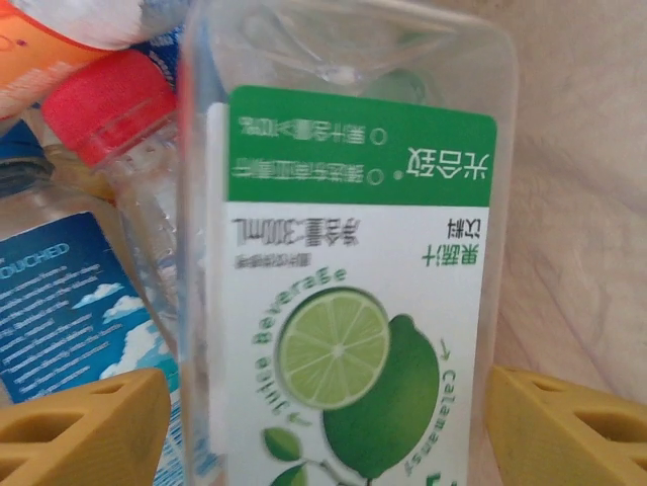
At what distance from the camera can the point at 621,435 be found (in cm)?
7.1

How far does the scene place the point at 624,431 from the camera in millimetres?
71

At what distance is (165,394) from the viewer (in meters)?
0.093

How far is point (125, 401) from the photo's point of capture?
0.248ft

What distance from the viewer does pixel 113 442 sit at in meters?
0.071

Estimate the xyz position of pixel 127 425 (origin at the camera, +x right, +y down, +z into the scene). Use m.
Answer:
(-0.038, 0.035, 0.076)

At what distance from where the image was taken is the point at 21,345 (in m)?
0.109

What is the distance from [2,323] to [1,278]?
1.2 centimetres

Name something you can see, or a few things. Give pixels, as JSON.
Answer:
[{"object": "red-capped bottle", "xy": [106, 106]}, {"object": "clear lime-label bottle", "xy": [354, 305]}]

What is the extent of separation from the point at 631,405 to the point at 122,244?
134 mm

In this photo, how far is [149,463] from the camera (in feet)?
0.279

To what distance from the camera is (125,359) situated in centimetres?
11.6

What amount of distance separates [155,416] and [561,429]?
0.263 ft

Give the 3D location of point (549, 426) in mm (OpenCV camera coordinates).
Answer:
(39, 32, 68)
